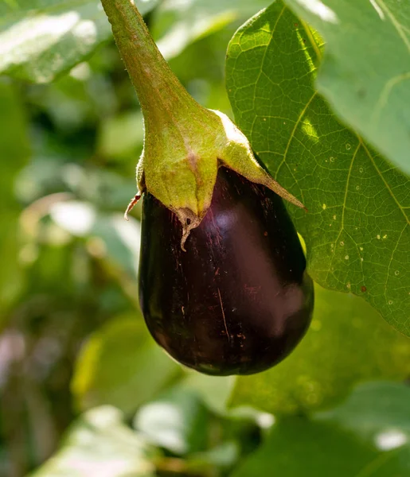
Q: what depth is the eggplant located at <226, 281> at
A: 49.2 cm
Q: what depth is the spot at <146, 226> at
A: 49.9 cm
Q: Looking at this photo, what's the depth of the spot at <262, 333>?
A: 50.4 cm
